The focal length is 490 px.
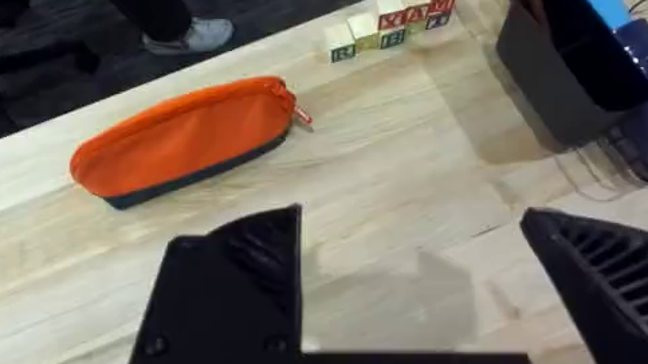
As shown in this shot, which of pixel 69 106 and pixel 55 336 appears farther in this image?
pixel 69 106

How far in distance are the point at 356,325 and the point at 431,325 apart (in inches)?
2.93

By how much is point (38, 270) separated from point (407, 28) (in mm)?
491

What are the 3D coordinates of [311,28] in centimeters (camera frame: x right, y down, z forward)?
(-1.5, -18.8, 60.0)

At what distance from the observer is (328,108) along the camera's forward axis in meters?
0.57

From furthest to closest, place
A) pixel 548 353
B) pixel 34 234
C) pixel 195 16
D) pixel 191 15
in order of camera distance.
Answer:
pixel 195 16
pixel 191 15
pixel 34 234
pixel 548 353

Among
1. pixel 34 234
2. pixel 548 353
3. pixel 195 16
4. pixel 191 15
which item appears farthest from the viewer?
pixel 195 16

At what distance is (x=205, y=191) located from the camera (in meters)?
0.54

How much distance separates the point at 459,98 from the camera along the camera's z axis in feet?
1.86

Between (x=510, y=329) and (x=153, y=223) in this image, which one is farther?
(x=153, y=223)

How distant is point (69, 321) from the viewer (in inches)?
19.46

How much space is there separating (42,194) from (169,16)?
96.0cm

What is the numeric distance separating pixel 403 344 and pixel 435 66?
31.6cm

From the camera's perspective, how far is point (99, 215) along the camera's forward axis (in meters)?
0.53

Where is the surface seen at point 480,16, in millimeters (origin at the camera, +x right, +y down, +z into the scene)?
(190, -201, 602)

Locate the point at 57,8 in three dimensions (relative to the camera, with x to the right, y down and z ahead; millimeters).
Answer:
(-918, -595, 1639)

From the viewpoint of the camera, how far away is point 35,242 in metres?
0.52

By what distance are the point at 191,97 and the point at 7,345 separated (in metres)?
0.32

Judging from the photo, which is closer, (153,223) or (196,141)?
(196,141)

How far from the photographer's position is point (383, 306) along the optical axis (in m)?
0.50

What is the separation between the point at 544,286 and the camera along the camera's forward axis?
0.50m

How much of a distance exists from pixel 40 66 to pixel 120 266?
53.76 inches

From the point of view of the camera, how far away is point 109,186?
1.610ft
